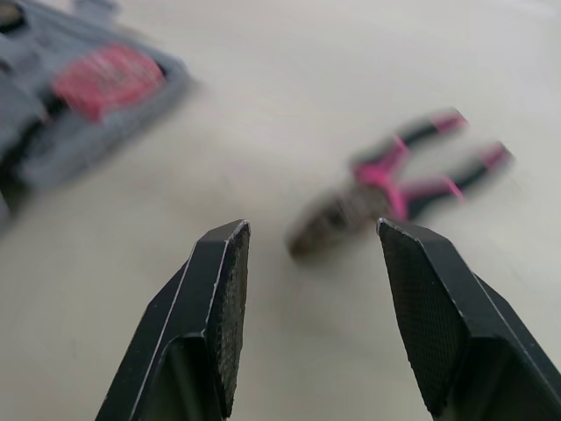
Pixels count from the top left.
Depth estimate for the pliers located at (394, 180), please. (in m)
Around 0.193 m.
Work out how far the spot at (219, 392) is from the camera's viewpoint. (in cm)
Around 6.3 cm.
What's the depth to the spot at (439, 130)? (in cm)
Around 22.1 cm.
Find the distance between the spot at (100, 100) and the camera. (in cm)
Around 19.9 cm.
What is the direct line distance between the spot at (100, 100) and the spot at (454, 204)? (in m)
Around 0.209 m.
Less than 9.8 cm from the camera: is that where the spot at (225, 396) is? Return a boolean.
True
